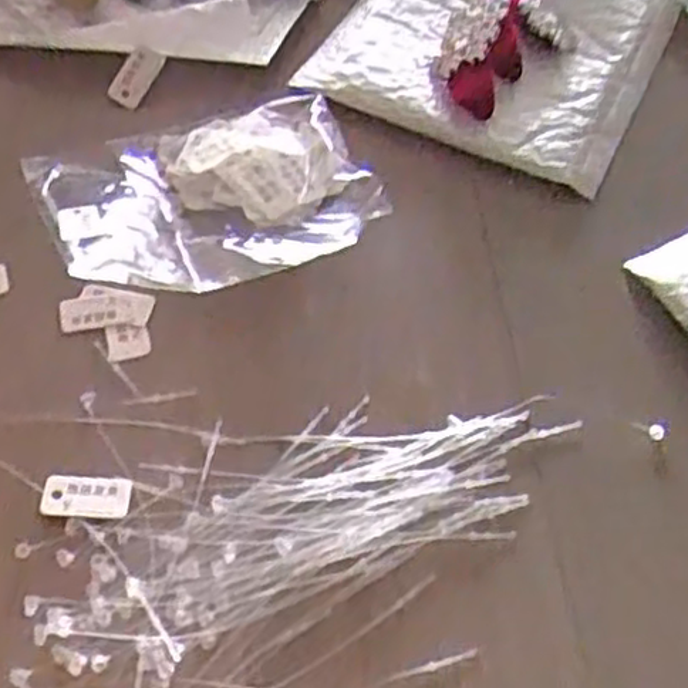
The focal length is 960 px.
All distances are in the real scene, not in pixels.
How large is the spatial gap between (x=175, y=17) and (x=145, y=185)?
8.2 centimetres

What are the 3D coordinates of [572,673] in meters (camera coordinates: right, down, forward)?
(0.061, 0.088, 0.263)

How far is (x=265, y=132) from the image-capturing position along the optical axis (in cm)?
34.8

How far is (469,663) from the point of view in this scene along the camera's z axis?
0.26 metres

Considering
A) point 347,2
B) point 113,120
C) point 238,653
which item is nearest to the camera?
point 238,653

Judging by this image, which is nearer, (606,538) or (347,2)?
(606,538)

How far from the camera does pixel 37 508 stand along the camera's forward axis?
27.5 cm

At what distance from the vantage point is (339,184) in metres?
0.34

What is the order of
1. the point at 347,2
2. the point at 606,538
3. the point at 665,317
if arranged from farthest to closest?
the point at 347,2
the point at 665,317
the point at 606,538

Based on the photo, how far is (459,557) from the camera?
0.903 ft

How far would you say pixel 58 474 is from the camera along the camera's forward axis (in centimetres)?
28.0

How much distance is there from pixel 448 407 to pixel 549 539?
0.05 m

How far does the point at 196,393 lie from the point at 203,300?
30 millimetres

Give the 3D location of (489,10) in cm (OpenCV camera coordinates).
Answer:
(5.9, -13.5, 38.8)

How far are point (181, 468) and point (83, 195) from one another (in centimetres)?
11.0

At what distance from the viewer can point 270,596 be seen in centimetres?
26.3

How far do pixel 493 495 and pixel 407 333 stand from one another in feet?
0.19

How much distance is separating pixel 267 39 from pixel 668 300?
188 millimetres

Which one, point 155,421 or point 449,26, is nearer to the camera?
point 155,421

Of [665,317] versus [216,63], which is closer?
[665,317]

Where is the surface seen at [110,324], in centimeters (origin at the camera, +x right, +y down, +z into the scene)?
(-7.7, -0.6, 31.2)

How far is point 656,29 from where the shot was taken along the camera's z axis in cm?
40.7

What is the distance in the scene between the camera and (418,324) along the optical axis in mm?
311
